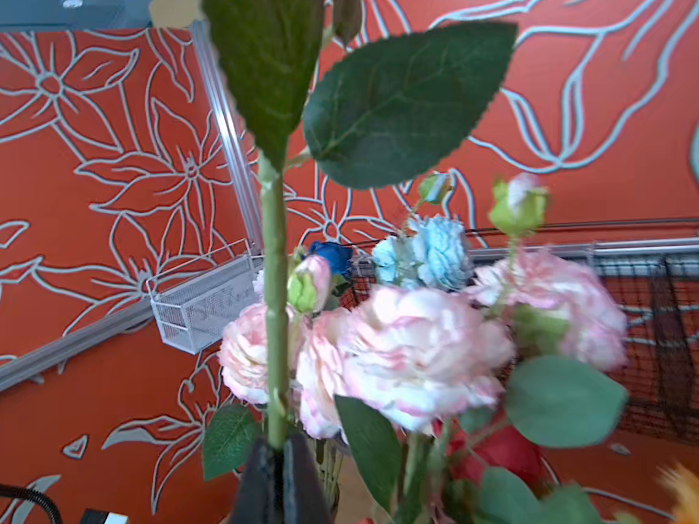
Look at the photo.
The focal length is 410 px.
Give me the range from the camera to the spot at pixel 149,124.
0.774m
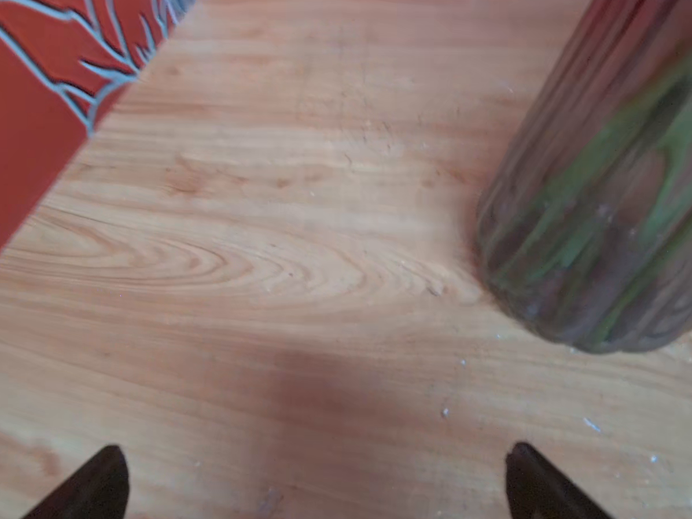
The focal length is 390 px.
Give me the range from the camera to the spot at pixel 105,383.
0.196m
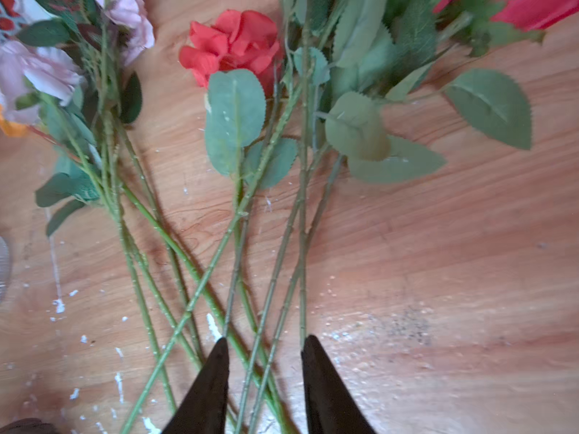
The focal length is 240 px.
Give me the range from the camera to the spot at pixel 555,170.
0.161m
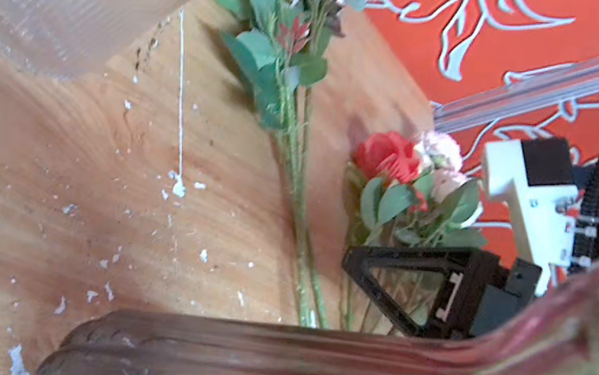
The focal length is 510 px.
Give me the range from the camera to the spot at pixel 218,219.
0.347m
